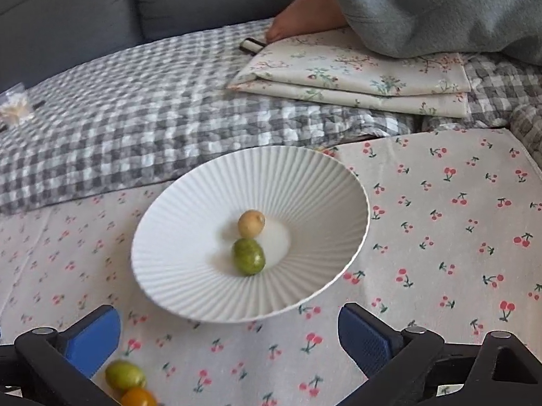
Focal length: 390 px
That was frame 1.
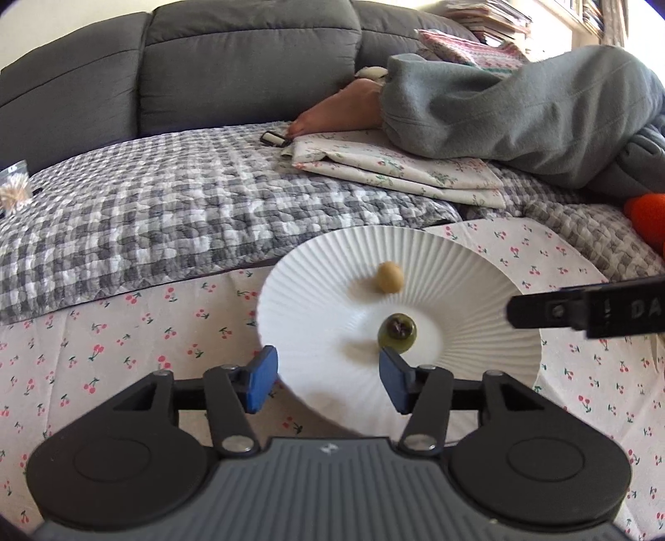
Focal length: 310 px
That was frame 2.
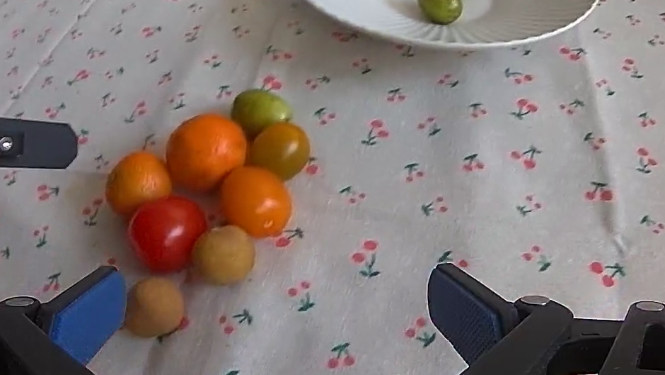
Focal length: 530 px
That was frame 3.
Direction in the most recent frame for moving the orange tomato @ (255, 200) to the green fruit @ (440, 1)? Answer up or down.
Up.
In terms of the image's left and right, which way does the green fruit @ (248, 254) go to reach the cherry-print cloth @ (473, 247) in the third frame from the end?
Right.
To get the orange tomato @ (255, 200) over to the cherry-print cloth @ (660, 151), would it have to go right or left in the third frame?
Right.
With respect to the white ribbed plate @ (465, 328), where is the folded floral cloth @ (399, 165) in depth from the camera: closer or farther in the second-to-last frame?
Farther.
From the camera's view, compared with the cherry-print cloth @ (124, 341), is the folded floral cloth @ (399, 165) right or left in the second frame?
Right.
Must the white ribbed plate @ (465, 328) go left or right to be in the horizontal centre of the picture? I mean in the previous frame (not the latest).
Left.
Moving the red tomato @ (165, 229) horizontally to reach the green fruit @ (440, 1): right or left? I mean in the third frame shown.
Right.
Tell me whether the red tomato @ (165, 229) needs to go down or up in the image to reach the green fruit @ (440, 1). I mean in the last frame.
Up.
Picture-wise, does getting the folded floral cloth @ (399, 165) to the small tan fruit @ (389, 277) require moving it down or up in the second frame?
Down.
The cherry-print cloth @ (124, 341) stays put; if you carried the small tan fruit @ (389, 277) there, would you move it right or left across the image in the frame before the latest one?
Left.
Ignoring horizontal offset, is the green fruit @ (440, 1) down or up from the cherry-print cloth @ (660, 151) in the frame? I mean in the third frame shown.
Up.
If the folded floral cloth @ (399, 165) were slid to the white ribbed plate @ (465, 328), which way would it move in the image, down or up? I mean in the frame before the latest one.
Down.
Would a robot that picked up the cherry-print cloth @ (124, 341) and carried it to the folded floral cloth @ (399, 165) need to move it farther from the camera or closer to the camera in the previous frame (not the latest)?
Farther.
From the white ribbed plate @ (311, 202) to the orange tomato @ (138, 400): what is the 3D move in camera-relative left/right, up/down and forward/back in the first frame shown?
Left: 0.147 m / down: 0.151 m / back: 0.104 m.
